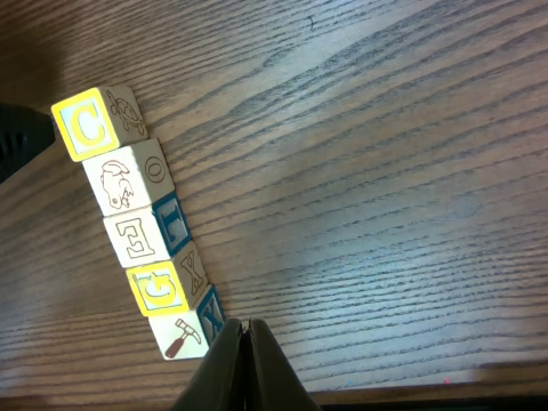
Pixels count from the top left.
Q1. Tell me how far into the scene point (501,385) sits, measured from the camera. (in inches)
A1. 7.8 inches

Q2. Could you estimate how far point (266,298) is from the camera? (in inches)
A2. 8.6 inches

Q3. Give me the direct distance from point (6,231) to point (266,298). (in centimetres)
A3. 18.3 centimetres

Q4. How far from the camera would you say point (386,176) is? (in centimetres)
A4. 18.6 centimetres

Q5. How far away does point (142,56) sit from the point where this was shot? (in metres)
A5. 0.188 metres

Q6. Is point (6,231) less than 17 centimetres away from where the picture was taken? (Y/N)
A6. N

